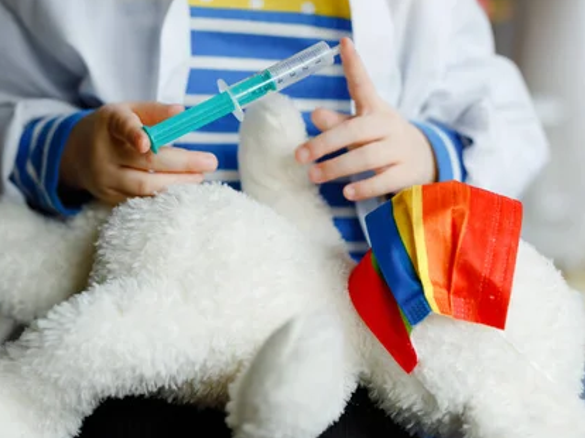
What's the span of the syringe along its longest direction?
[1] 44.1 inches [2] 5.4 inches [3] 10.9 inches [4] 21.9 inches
2

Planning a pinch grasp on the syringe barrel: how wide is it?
0.6 inches

